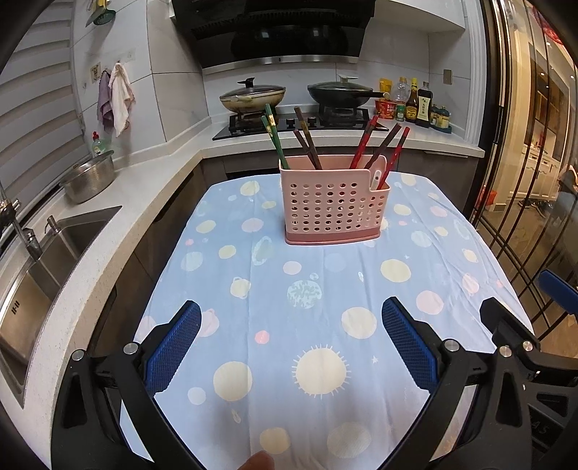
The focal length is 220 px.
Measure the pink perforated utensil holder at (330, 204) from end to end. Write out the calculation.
Real size ~ 15.9 cm
Edges: (333, 155), (338, 243)
Size in the image = sqrt((338 - 333)**2 + (243 - 155)**2) = 88 px
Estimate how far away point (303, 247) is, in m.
0.398
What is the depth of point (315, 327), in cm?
27.7
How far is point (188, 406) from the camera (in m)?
0.189
